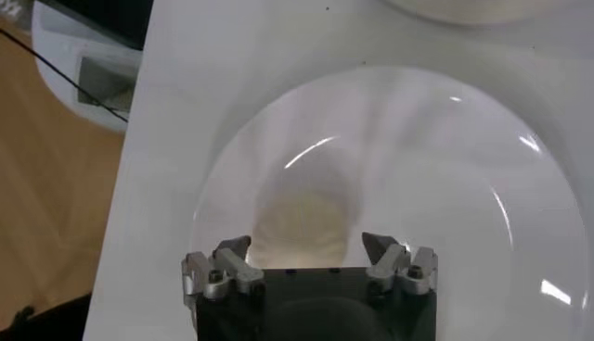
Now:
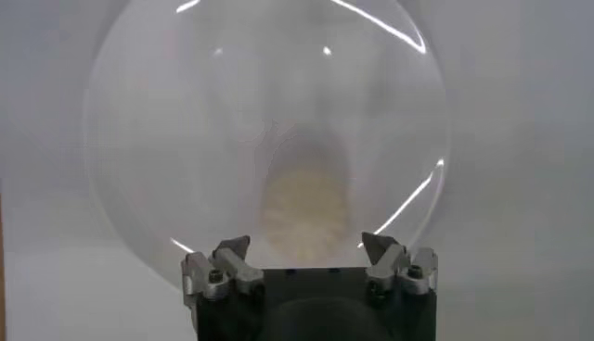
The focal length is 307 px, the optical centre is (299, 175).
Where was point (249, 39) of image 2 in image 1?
[376, 153]
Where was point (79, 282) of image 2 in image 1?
out of view
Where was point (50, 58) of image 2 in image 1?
[178, 128]
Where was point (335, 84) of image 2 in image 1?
[455, 221]
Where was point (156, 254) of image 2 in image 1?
out of view
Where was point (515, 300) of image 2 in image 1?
out of view
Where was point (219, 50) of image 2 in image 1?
[342, 158]
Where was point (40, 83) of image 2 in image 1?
[163, 149]
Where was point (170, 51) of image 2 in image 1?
[294, 150]
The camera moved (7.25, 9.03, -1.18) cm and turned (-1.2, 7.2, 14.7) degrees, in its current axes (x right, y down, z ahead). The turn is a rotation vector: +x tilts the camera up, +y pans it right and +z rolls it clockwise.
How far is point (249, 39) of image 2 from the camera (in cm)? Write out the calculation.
Match in image 1: (376, 153)
Lens distortion: small
Corrected for the turn = (376, 153) rotated by (1.2, -7.2, -14.7) degrees = (328, 134)
Disparity in y = 134 - 39 = 95 px
Pixels from centre = 134 - 175 = -41 px
Depth = (focal length * move down - pixels from centre * move ahead) / disparity = (307 * 9.03 - (-41) * (-1.18)) / 95 = (2772.21 - 48.38) / 95 = 2723.83 / 95 = 28.7 cm
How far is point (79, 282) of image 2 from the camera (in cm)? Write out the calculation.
Match in image 1: out of view, so can't triangulate
Depth: about 27.2 cm
